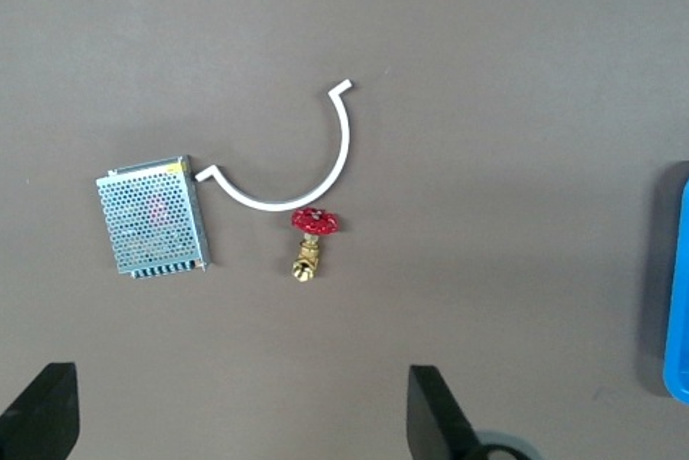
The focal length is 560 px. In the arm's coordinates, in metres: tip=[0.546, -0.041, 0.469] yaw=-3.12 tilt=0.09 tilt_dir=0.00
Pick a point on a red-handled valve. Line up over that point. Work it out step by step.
Red-handled valve: at (309, 220)
Going straight down, the gripper lands at: (306, 204)
Error right in the picture ≈ 0.005 m
Error up in the picture ≈ -0.015 m
Picture right, in the arm's axes = (cos(yaw), sin(yaw)) = (cos(-3.12), sin(-3.12)) = (-1.000, -0.022)
Picture up, in the arm's axes = (-sin(yaw), cos(yaw)) = (0.022, -1.000)
Move = error right · picture right + error up · picture up = 0.005 · (-1.000, -0.022) + (-0.015) · (0.022, -1.000) = (-0.005, 0.015) m
Goal = tip + move = (0.546, -0.041) + (-0.005, 0.015) = (0.541, -0.026) m
Distance to move = √((-0.005)² + 0.015²) = 0.016 m
Already lined up (within 0.02 m)? 0.016 < 0.02, so yes
